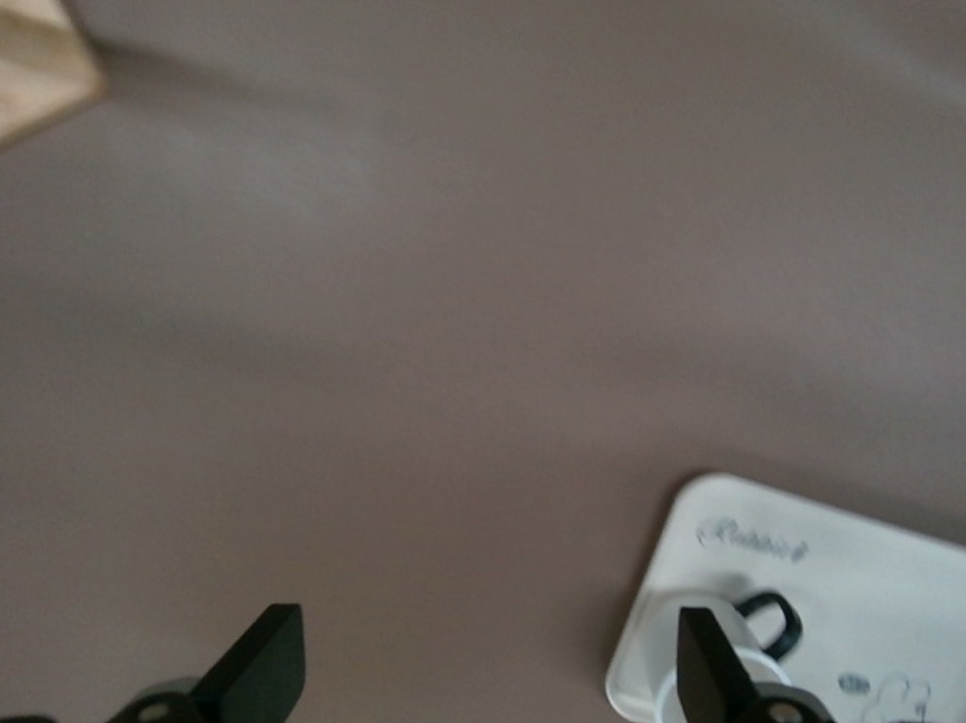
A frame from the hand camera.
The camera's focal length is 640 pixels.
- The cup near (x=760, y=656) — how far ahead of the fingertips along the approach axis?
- 24.3 centimetres along the approach axis.
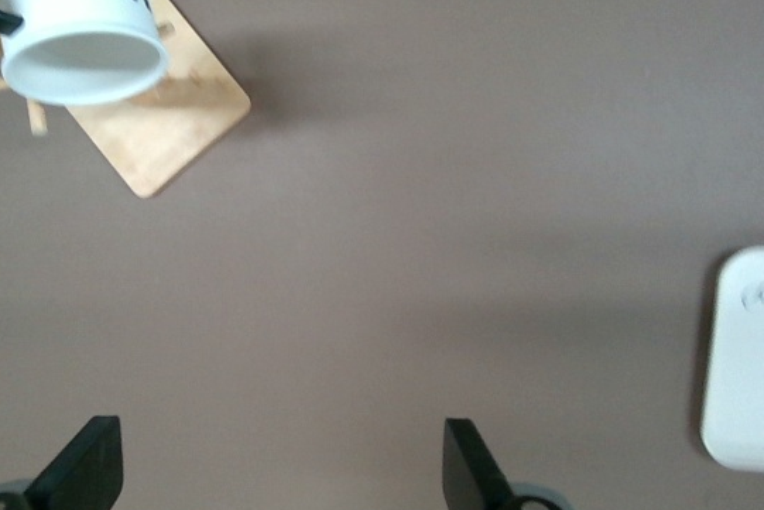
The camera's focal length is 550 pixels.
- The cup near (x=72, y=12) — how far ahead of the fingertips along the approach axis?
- 14.2 centimetres along the approach axis.
